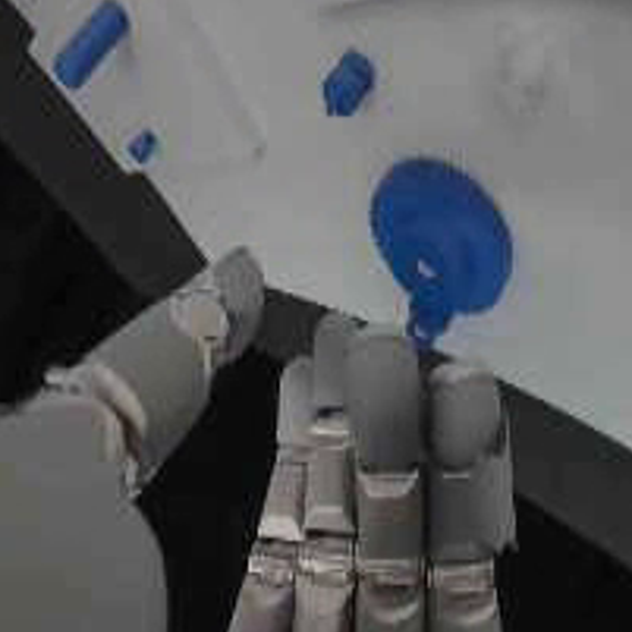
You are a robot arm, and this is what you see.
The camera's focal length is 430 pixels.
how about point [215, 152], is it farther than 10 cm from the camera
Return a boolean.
True

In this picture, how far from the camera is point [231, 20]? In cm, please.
16.3 cm

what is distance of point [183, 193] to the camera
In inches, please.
12.2 in

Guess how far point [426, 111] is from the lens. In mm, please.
151 mm

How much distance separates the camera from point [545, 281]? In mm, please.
167 mm

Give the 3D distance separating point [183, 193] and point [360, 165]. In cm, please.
16.6 cm

